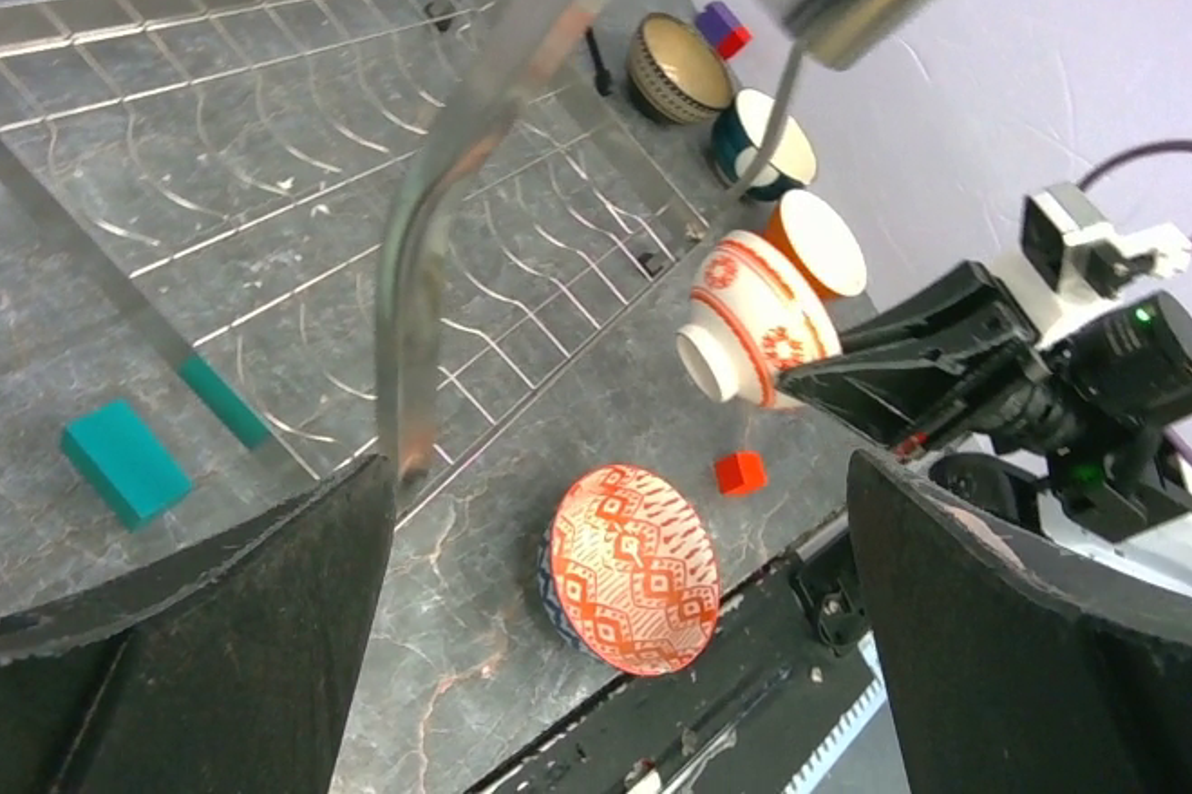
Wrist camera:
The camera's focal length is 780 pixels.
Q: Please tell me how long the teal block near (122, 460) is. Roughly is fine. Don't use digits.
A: five centimetres
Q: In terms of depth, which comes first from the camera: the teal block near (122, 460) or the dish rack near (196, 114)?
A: the teal block
